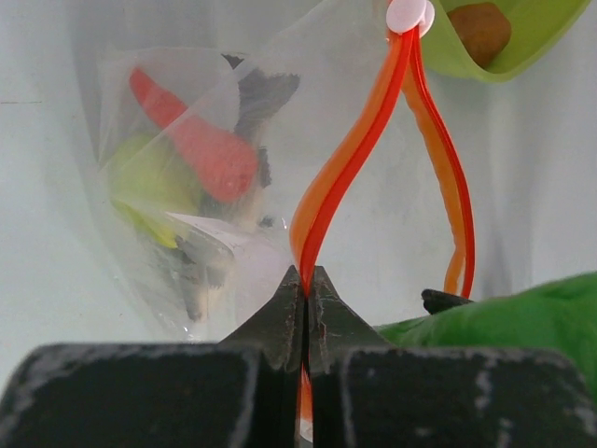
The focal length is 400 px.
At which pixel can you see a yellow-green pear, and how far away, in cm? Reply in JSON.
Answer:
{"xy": [144, 182], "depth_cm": 32.3}

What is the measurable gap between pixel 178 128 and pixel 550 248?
52.9 cm

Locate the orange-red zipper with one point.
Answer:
[349, 163]

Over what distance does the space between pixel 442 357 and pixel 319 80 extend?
367mm

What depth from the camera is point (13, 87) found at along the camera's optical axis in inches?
11.16

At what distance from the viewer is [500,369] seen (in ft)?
0.106

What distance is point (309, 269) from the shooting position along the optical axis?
131mm

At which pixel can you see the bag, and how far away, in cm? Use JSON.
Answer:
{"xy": [194, 232], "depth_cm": 34.0}

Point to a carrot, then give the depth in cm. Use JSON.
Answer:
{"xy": [206, 146], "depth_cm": 33.8}

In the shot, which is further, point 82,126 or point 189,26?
point 189,26

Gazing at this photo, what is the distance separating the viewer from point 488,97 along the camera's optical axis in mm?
482

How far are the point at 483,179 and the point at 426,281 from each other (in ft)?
0.486

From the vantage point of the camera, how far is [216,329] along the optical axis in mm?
363

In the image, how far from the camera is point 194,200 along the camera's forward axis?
0.338 m

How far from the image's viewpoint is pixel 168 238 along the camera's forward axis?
335mm

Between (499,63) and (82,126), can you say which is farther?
(499,63)

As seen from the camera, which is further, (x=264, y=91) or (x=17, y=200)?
(x=264, y=91)

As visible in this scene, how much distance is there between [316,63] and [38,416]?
377 millimetres

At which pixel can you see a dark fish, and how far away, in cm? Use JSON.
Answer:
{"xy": [261, 88], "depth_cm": 35.6}

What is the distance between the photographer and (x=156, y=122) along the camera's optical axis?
1.062ft

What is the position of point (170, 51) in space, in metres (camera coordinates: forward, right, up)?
(0.324, -0.103, 0.138)

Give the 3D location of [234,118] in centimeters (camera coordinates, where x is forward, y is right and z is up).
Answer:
(34.9, -5.5, 9.2)
